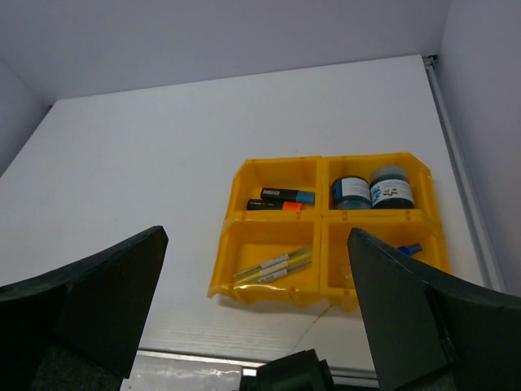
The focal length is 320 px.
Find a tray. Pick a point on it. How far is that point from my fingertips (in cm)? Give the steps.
Where the fingertips would meet: pixel (254, 234), depth ≈ 14.9 cm
Tray: pixel (319, 216), depth ≈ 48.7 cm
Forward = object depth − fingertip depth = 48.7 − 14.9 = 33.8 cm
Right of the fingertips ≈ 8.5 cm
Down from the fingertips ≈ 1.6 cm
Straight-line distance = √(forward² + right² + down²) = √(33.8² + 8.5² + 1.6²) = 34.9 cm
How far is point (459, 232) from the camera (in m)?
0.504
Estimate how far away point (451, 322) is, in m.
0.065
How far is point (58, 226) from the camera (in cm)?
70.3
